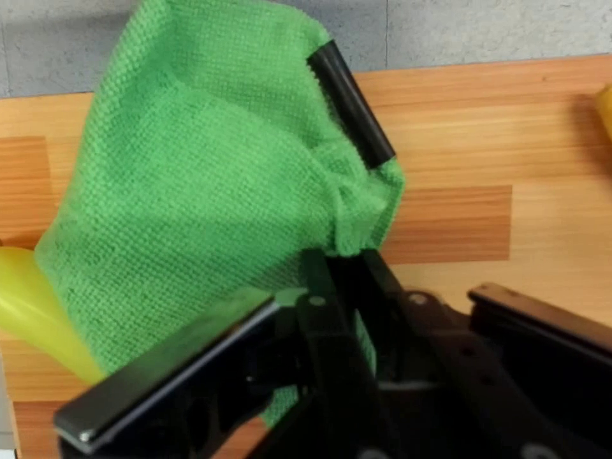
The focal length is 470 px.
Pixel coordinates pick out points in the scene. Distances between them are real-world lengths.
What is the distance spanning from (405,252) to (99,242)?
11.6 centimetres

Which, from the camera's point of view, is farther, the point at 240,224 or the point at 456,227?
the point at 456,227

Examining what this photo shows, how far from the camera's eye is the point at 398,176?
0.174 meters

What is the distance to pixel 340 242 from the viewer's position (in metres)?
0.168

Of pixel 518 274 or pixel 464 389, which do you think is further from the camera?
pixel 518 274

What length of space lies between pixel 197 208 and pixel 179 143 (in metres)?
0.025

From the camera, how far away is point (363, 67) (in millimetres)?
698

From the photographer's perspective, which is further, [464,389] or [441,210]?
[441,210]

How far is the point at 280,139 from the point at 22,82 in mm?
769

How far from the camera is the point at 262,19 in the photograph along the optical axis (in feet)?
0.560

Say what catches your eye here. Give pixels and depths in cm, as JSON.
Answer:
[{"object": "yellow banana-like toy", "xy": [11, 286], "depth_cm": 17.8}, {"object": "short black strip", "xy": [352, 104], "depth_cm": 16.9}]

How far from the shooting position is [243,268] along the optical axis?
6.47 inches

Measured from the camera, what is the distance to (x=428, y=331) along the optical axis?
10.8 cm

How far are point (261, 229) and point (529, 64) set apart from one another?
0.380ft

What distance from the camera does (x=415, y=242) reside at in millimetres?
190

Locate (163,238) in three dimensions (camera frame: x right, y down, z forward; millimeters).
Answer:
(-49, 3, 158)

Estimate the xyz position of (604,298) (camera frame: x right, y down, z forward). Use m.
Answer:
(0.116, 0.027, 0.193)

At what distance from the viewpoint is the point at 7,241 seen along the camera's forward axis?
0.649ft
